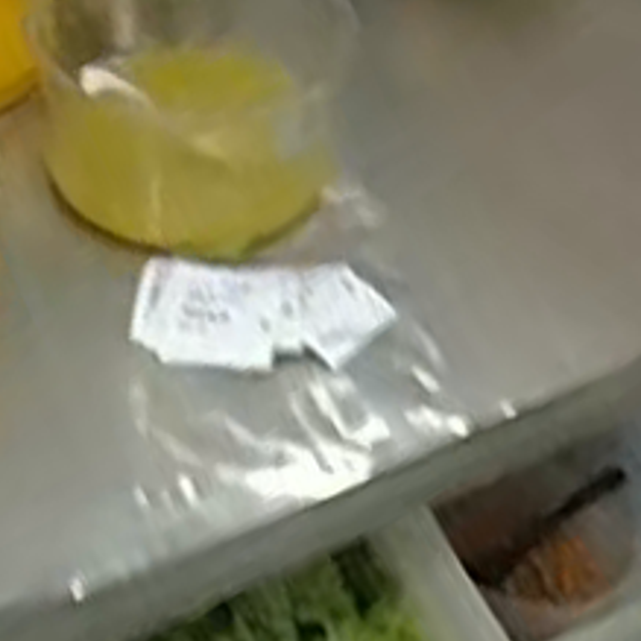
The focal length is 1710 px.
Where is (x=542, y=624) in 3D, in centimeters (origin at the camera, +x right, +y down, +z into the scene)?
(19.3, 26.4, 148.9)

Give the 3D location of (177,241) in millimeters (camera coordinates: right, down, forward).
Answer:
(-79, -44, 937)

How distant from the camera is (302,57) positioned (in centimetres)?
101.6

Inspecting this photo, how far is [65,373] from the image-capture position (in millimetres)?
892

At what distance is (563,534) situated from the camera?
1.47 metres

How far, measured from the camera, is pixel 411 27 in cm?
121.3

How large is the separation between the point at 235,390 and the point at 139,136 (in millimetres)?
163

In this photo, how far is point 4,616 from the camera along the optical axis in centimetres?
75.7

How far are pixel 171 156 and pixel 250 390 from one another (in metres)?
0.15

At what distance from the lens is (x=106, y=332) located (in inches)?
35.11

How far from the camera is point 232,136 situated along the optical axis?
933 millimetres

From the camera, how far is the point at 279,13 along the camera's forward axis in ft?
3.33

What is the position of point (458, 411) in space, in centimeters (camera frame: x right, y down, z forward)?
(7.0, 4.6, 86.4)

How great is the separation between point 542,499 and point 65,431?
675 millimetres

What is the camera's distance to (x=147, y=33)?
1.08 m
